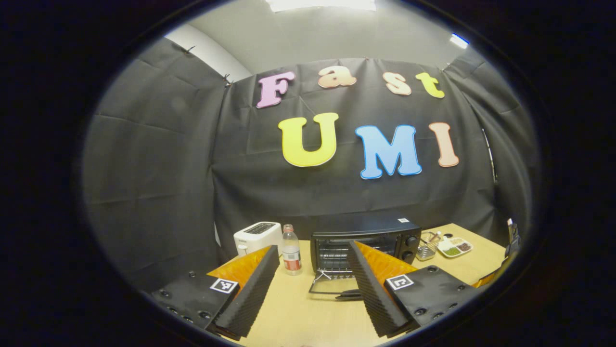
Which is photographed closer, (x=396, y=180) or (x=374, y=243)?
(x=374, y=243)

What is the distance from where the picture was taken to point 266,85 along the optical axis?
101.9 cm

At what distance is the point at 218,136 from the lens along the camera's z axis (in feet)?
3.091

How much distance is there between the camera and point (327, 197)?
797mm

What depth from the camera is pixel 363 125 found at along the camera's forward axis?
2.601ft

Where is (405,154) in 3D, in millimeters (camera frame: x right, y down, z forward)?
(533, -138, 721)

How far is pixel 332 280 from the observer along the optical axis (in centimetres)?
40.6

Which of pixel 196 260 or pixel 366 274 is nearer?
pixel 366 274

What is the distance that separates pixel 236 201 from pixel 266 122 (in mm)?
614

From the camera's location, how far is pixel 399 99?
0.757 metres

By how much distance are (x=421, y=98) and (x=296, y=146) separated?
0.956m

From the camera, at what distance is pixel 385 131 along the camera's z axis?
76.0cm

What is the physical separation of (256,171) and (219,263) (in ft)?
2.463

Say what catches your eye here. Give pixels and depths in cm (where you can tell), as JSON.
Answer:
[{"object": "wire holder", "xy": [423, 246]}, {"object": "white toaster", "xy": [257, 236], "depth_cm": 50.0}, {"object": "black electric oven", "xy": [365, 236], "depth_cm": 40.2}, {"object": "plastic bottle", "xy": [290, 255], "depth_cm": 44.6}]

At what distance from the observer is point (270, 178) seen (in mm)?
853

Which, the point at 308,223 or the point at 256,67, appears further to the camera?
the point at 256,67

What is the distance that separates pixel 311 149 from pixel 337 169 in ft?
0.647

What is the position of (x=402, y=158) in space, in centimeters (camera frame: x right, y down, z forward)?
(50.9, -11.2, 72.4)
